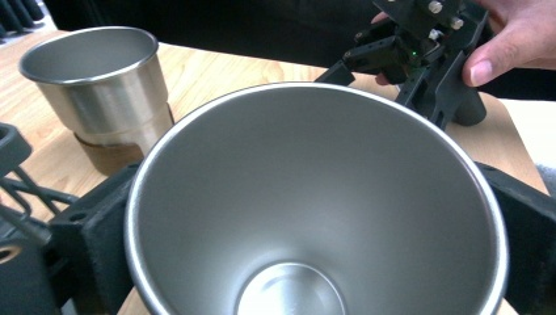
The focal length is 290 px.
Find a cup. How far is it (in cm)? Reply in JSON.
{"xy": [110, 80], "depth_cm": 16.2}
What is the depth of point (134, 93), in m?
0.175
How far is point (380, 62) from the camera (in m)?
0.235
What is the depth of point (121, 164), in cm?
20.2
